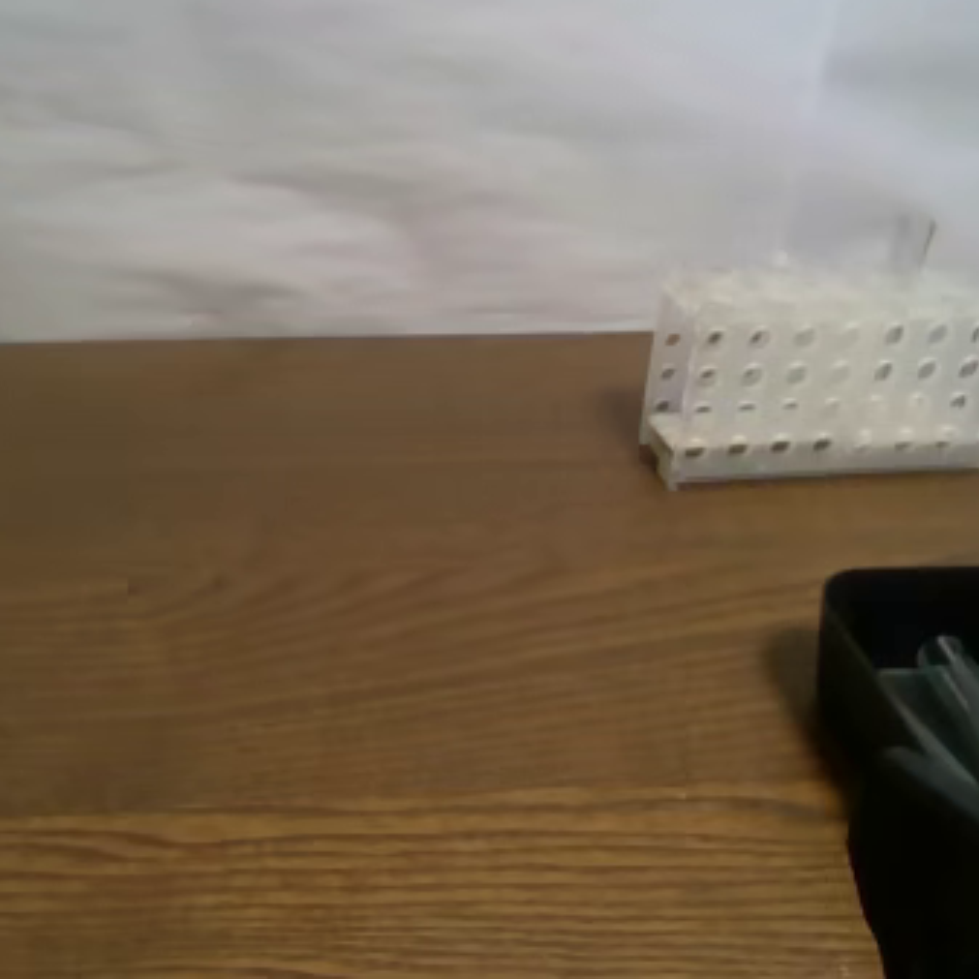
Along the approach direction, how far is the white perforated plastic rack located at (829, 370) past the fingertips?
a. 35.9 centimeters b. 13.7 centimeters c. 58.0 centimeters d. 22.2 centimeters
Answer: a
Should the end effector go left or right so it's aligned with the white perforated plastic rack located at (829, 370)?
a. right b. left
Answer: a
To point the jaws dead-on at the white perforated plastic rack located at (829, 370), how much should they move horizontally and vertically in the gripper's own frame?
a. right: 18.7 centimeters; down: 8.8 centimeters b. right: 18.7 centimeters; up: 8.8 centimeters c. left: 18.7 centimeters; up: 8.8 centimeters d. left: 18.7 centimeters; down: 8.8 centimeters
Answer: a
